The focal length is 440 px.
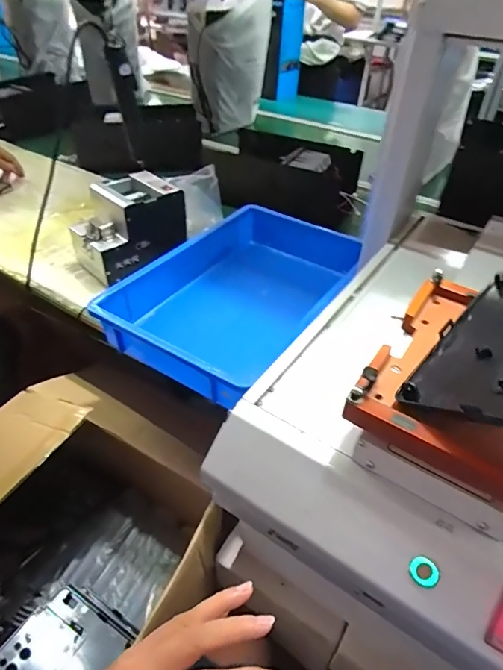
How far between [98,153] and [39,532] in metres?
1.101

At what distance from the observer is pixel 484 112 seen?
1.293m

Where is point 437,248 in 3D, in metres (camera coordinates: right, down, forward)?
(0.277, -0.128, 0.650)

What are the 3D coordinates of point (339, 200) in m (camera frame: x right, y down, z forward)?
(0.216, -0.328, 1.067)

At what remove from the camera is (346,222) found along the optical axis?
109.3 cm

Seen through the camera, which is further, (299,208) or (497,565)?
(299,208)

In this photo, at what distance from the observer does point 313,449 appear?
376mm

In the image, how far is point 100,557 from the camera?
0.689 m

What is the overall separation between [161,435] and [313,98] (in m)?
1.849

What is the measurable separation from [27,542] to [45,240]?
60.5 cm

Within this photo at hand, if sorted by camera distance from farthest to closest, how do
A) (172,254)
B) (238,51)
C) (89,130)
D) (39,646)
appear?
(238,51) > (89,130) > (172,254) > (39,646)

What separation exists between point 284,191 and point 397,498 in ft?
2.859

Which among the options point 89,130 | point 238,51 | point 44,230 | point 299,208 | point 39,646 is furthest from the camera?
point 238,51

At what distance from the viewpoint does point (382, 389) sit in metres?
0.365

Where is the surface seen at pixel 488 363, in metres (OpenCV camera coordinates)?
(0.200, 0.024, 0.370)

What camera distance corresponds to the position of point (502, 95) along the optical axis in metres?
1.260

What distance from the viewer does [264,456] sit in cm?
38.5

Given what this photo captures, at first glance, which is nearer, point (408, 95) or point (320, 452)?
point (320, 452)

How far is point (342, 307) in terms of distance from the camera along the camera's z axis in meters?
0.525

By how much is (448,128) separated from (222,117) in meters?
0.728

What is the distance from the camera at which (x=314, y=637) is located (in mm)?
593

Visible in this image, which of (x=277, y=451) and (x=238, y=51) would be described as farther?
(x=238, y=51)

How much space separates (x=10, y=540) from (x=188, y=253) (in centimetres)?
50.7
